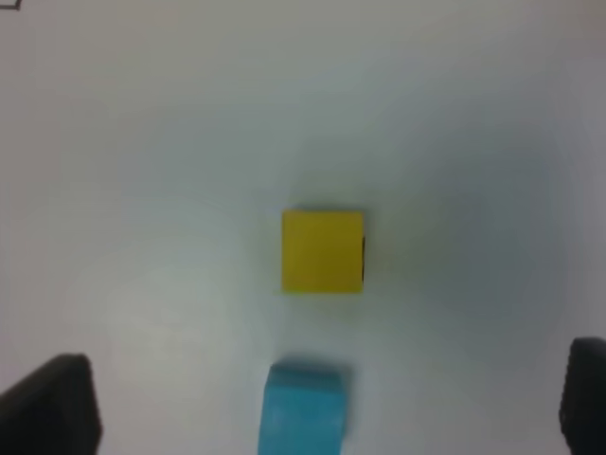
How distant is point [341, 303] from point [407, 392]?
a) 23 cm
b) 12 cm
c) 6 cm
c)
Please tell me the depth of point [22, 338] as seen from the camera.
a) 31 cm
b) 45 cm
a)
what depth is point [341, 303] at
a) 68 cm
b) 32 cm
b)
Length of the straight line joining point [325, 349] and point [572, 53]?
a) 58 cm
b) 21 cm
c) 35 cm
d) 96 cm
b)
